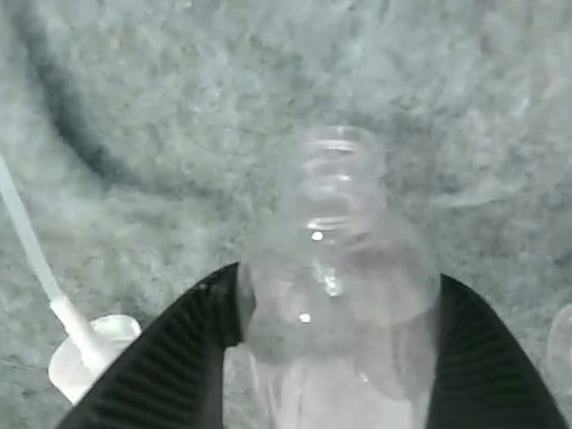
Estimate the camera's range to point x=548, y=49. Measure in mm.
Roughly 103 mm.
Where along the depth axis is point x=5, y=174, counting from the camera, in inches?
That's 5.2 in.
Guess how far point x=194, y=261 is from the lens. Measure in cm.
13.7 cm.
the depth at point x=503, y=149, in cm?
11.3 cm, roughly.
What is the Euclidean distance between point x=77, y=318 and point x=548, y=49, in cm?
About 12.7 cm, straight-line.
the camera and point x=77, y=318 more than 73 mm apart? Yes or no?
yes
